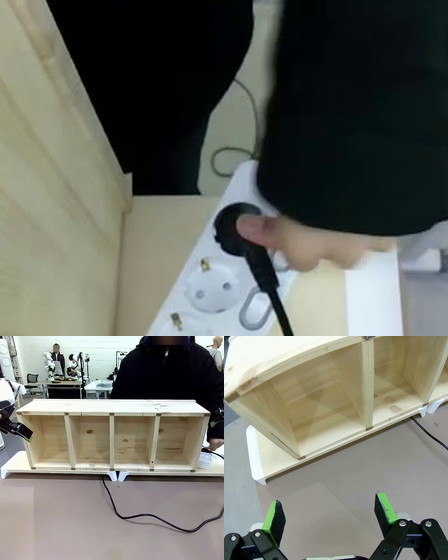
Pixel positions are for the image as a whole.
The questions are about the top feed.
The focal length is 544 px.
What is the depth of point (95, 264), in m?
0.32
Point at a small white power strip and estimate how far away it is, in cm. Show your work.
Location: (208, 318)
Edge pixels: (182, 268), (272, 316)
Span in the image = √((272 − 182)² + (316 − 268)²) = 102 px
Actual span ≈ 6.6 cm
Distance = focal length × actual span ÷ span in the image = 544 × 6.6 ÷ 102 = 35.2 cm
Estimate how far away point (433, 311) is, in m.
1.27
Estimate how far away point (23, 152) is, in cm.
20.5
